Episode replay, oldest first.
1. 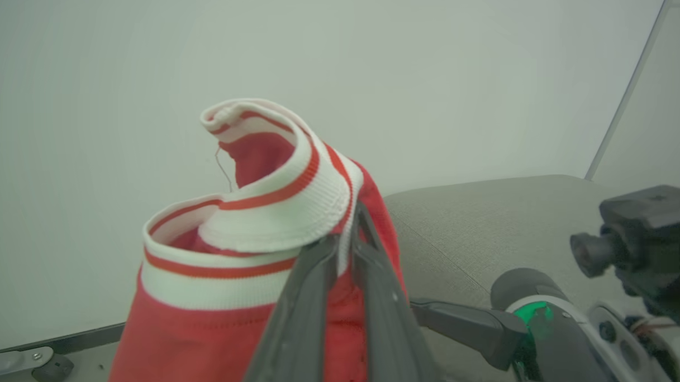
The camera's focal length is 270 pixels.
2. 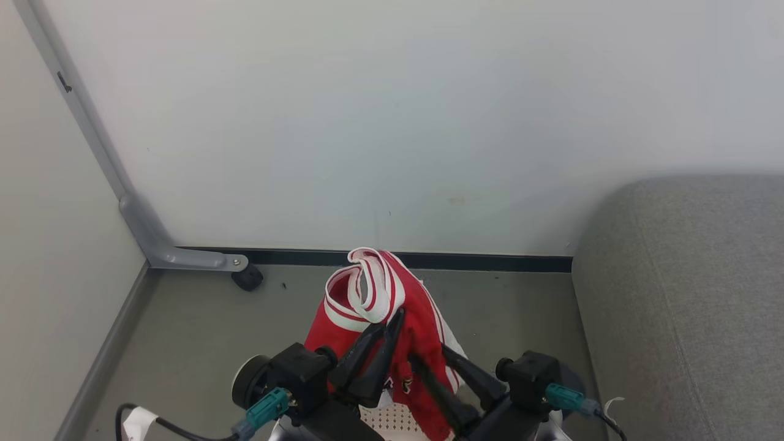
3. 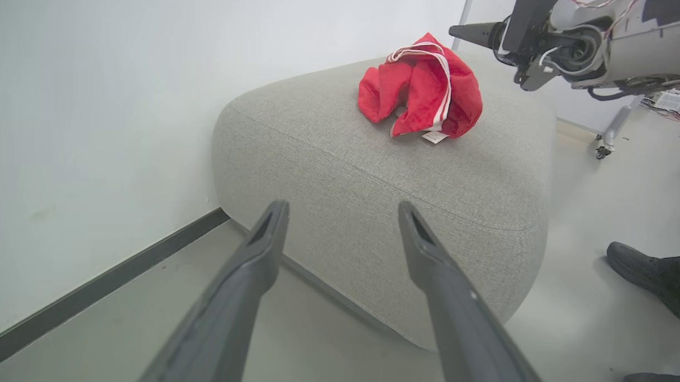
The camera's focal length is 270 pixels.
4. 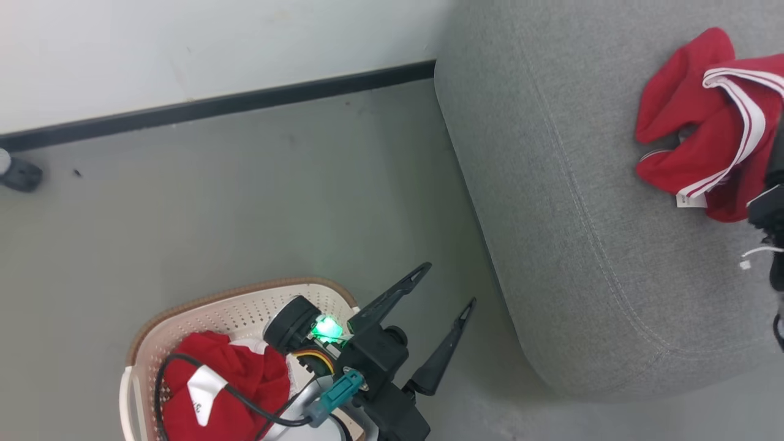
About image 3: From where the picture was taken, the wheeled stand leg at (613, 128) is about 48.4 in away.
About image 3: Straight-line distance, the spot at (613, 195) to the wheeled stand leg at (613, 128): 18.6 in.
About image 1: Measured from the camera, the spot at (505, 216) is 25.0 in away.
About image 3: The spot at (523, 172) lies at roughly 14.8 in from the camera.
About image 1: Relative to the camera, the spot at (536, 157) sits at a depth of 44.4 in.
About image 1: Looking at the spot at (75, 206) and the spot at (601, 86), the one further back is the spot at (601, 86).
